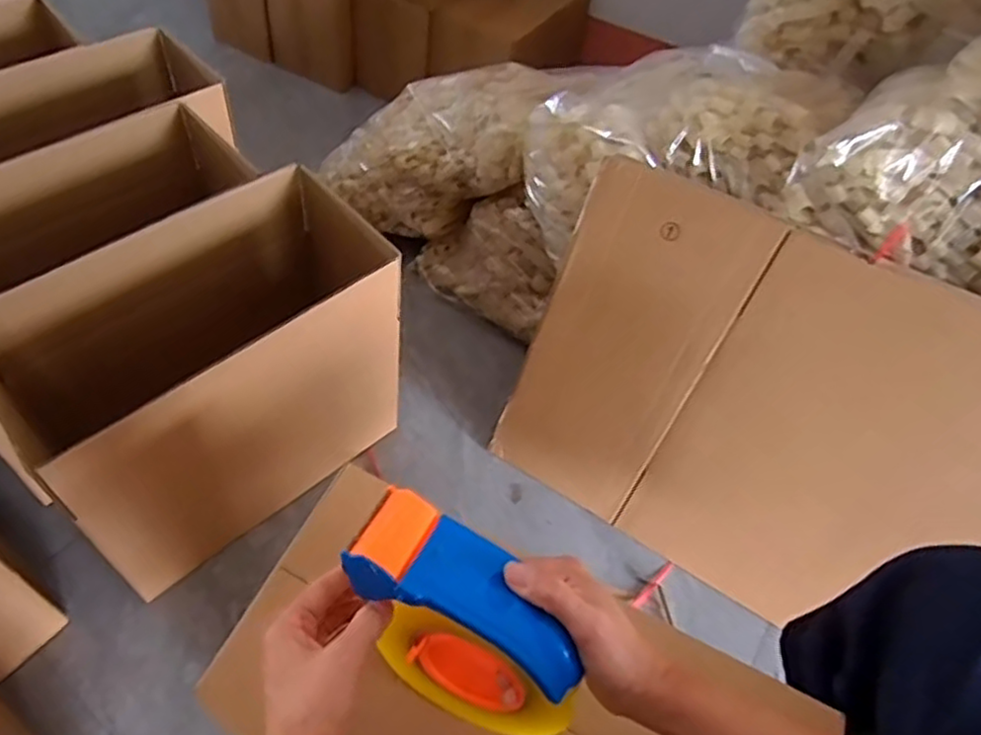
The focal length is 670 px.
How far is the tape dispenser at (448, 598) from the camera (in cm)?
42.7
